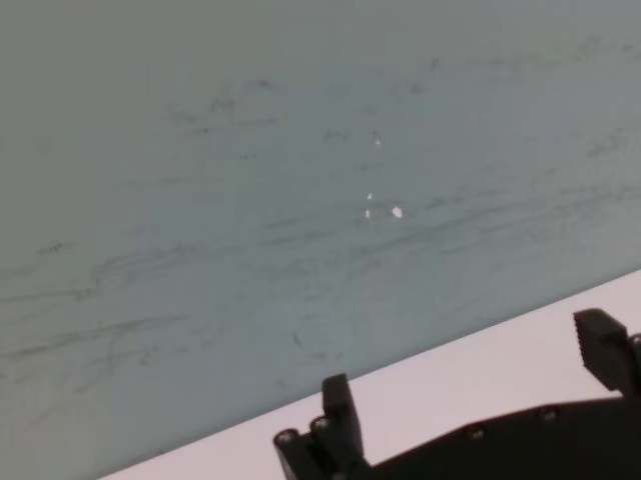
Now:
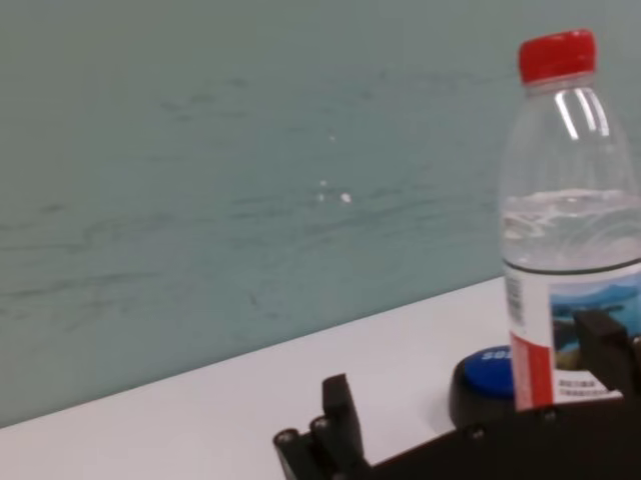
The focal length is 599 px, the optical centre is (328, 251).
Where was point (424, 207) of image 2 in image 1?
[489, 216]
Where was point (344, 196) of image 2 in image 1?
[395, 211]
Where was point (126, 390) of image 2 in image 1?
[153, 457]
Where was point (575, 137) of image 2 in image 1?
out of view
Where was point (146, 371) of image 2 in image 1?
[175, 433]
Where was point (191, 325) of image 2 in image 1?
[225, 375]
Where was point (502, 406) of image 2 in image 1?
out of view
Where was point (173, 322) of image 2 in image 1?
[203, 373]
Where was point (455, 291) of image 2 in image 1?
[529, 312]
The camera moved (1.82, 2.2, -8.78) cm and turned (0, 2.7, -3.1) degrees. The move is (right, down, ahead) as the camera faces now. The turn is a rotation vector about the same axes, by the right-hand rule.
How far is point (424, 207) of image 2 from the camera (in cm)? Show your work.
In image 1: (489, 216)
Lens distortion: small
Without the rotation = (489, 216) rotated by (0, -2.7, 3.1) degrees = (461, 224)
Parallax in x = 461 - 424 = 37 px
Pixels from centre = 461 - 328 = 133 px
Depth = (focal length · move right - pixels from centre · move ahead) / parallax = (599 · 1.82 - 133 · (-8.78)) / 37 = (1090.18 - (-1167.74)) / 37 = 2257.92 / 37 = 61.0 cm
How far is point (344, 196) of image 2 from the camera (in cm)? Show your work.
In image 1: (395, 211)
Lens distortion: small
Without the rotation = (395, 211) rotated by (0, -2.7, 3.1) degrees = (369, 214)
Parallax in x = 369 - 344 = 25 px
Pixels from centre = 369 - 328 = 41 px
Depth = (focal length · move right - pixels from centre · move ahead) / parallax = (599 · 1.82 - 41 · (-8.78)) / 25 = (1090.18 - (-359.98)) / 25 = 1450.16 / 25 = 58.0 cm
